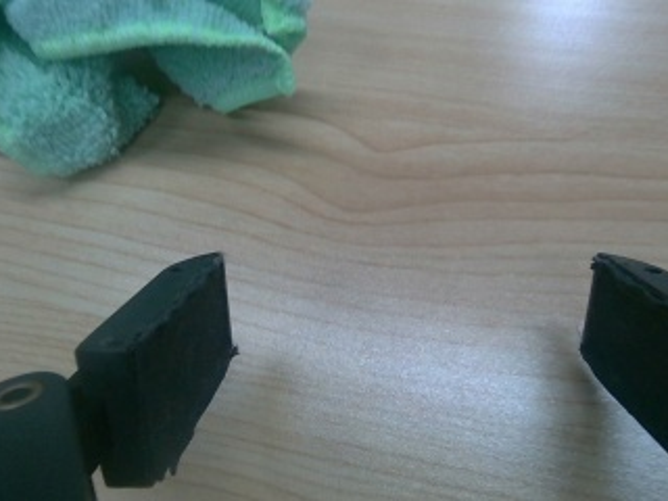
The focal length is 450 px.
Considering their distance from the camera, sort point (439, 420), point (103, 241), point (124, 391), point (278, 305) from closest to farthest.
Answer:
point (124, 391) → point (439, 420) → point (278, 305) → point (103, 241)

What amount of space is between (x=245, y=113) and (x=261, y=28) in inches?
1.31

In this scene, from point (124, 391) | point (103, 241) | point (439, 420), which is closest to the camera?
point (124, 391)

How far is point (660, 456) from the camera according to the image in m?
0.09

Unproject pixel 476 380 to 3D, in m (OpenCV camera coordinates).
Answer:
(0.033, 0.030, 0.103)

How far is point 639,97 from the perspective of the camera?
0.462 ft

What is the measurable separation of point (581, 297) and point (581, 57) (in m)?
0.10

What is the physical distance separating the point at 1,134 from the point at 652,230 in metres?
0.19

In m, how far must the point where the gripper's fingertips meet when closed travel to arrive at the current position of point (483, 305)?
0.02

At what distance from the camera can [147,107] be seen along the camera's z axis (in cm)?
16.4

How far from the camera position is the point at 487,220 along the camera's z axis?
12.5 cm

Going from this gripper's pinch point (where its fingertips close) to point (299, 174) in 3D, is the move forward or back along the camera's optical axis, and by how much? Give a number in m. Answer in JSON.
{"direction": "forward", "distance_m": 0.033}

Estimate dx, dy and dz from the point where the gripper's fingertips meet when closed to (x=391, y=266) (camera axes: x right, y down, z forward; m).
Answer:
(-0.001, -0.004, 0.010)

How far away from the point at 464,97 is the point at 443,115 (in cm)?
1.2

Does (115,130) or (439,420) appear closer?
(439,420)

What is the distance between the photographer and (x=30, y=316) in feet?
0.43

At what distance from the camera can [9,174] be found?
16.4 centimetres

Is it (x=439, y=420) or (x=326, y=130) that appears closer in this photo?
(x=439, y=420)

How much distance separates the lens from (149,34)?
128mm

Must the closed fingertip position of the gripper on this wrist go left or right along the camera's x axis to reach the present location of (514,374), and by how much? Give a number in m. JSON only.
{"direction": "right", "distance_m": 0.025}

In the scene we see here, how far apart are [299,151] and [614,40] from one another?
122 millimetres

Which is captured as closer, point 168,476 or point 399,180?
point 168,476

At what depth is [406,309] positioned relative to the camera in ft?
0.38

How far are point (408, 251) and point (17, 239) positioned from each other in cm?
12.1

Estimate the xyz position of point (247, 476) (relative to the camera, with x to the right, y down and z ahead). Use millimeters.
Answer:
(-19, 49, 100)

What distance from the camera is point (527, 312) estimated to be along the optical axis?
10.9 centimetres

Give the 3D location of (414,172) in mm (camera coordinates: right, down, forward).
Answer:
(25, -24, 138)
